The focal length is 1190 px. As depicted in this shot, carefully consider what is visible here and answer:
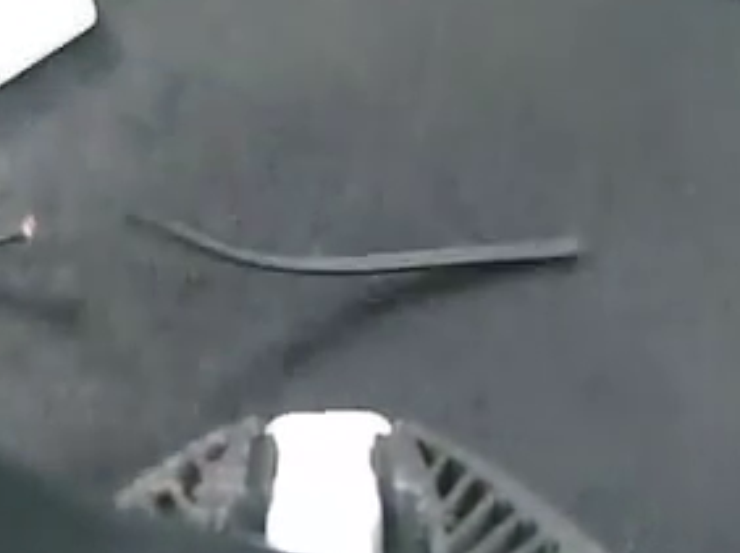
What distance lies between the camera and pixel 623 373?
0.233m

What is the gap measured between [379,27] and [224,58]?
0.034m

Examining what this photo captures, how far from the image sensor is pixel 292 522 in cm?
11.8

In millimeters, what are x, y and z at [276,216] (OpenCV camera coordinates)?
(-19, -12, 243)

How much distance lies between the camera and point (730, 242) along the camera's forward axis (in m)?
0.244

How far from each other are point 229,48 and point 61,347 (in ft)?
0.240

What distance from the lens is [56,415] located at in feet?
0.747

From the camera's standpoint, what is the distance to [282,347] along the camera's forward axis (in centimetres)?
23.3

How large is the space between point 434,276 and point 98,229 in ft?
0.224

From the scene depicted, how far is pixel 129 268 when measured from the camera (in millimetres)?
238

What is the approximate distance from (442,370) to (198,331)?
0.048 meters

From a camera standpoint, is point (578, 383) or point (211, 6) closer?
point (578, 383)

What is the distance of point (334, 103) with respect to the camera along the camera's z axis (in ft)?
0.827

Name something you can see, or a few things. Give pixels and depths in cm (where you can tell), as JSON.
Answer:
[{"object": "thin loose black wire", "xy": [360, 260]}, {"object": "small white plug", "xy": [334, 533], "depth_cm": 11.7}]

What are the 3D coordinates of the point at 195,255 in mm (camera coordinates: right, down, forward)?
(-35, -4, 240)

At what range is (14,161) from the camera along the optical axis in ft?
0.808
